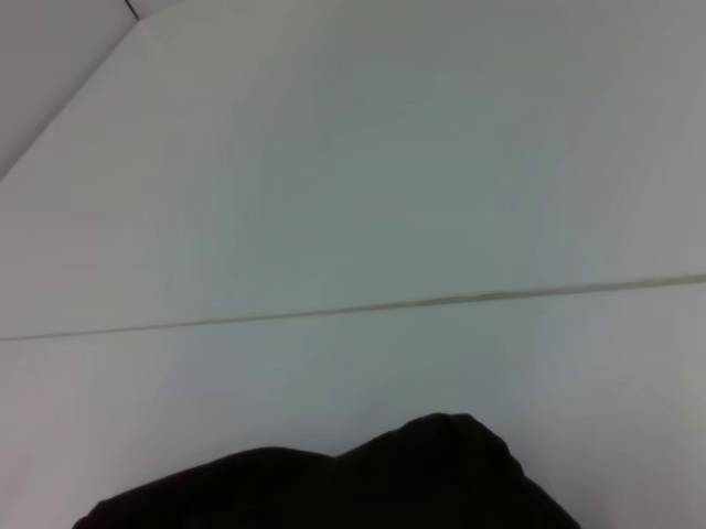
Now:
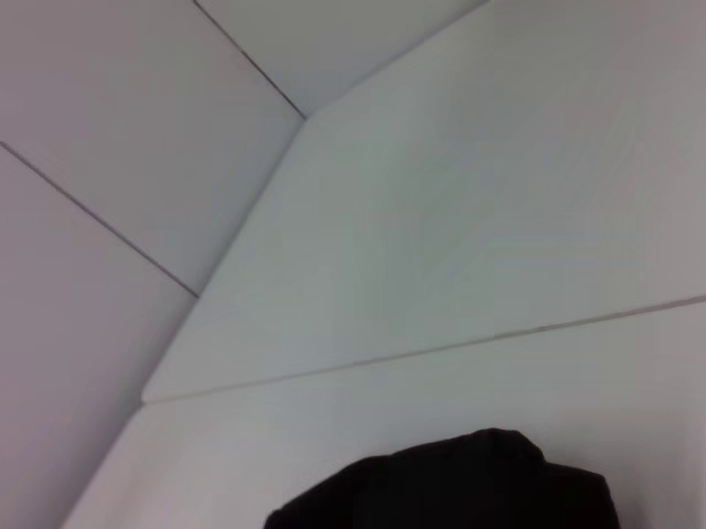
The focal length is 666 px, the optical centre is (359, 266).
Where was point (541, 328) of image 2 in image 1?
[486, 300]
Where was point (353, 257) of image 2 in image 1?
[204, 187]
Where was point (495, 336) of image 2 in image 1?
[418, 305]
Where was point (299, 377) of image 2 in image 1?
[114, 335]
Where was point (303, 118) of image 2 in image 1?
[137, 18]
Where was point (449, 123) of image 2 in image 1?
[340, 47]
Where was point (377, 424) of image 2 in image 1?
[238, 411]
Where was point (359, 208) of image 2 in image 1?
[213, 130]
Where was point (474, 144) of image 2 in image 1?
[376, 73]
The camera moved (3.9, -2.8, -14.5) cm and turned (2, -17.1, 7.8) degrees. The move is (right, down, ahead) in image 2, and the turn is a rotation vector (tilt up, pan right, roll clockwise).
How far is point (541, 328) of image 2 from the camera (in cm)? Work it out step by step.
Same point in image 1: (486, 300)
Lens distortion: small
Without the rotation = (486, 300) rotated by (-2, 17.1, -7.8) degrees = (717, 294)
Disparity in x = 717 - 541 = 176 px
Pixels from centre = 717 - 359 = 358 px
Depth = (focal length * move right - pixels from centre * move ahead) / disparity = (666 * 3.9 - 358 * (-14.5)) / 176 = (2597.4 - (-5191)) / 176 = 7788.4 / 176 = 44.3 cm
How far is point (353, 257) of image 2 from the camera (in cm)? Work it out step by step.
Same point in image 1: (204, 187)
Lens distortion: small
Without the rotation = (204, 187) rotated by (-2, 17.1, -7.8) degrees = (398, 220)
Disparity in x = 398 - 353 = 45 px
Pixels from centre = 398 - 359 = 39 px
Depth = (focal length * move right - pixels from centre * move ahead) / disparity = (666 * 3.9 - 39 * (-14.5)) / 45 = (2597.4 - (-565.5)) / 45 = 3162.9 / 45 = 70.3 cm
